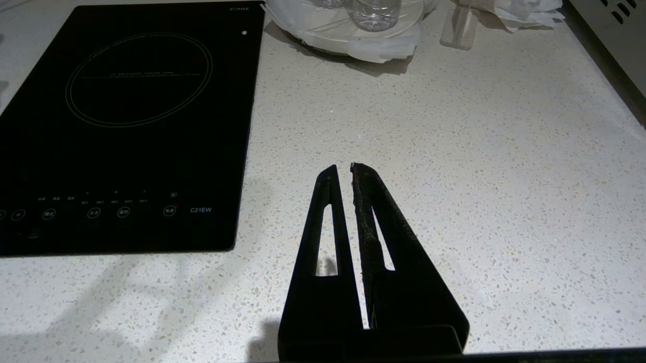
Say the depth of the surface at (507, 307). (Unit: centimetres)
I'd estimate 28.5 centimetres.
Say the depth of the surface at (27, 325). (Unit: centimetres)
I'd estimate 28.2 centimetres.
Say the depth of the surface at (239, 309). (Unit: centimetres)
I'd estimate 28.7 centimetres.
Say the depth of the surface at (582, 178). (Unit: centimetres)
I'd estimate 35.7 centimetres.
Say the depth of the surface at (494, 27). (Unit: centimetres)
I'd estimate 50.5 centimetres.
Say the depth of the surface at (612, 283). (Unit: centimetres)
I'd estimate 29.5 centimetres.
